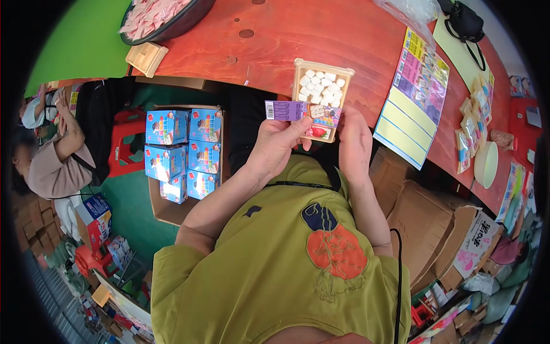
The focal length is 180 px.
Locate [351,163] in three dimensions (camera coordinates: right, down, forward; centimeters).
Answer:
(11.3, -2.2, 26.2)

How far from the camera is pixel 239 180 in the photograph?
0.937 ft

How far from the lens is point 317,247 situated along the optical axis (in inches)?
8.66

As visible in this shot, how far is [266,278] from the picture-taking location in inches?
6.84

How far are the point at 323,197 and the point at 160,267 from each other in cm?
29.4

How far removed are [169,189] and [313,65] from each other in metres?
0.90

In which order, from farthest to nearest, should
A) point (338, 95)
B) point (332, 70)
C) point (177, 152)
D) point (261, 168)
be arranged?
1. point (177, 152)
2. point (261, 168)
3. point (338, 95)
4. point (332, 70)

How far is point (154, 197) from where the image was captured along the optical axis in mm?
764

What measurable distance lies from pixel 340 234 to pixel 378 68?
33.7 cm

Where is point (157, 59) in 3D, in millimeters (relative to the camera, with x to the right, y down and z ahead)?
(-285, -274, 266)

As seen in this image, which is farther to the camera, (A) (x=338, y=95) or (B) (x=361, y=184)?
(B) (x=361, y=184)

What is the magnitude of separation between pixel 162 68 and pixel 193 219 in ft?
1.19

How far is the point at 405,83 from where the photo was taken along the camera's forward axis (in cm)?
27.5

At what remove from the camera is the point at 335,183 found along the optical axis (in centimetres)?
35.9

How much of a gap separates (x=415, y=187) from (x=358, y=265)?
2.159ft

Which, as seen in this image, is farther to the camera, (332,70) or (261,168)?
(261,168)

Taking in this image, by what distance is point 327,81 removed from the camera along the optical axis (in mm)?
205

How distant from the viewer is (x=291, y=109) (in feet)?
0.82

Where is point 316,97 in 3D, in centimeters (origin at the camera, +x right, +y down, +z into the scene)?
(5.3, -11.3, 22.9)

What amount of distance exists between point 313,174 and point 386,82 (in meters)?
0.26

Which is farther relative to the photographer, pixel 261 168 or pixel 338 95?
pixel 261 168

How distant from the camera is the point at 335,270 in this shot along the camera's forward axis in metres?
0.19

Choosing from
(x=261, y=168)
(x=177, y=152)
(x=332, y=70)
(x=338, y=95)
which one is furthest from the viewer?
(x=177, y=152)
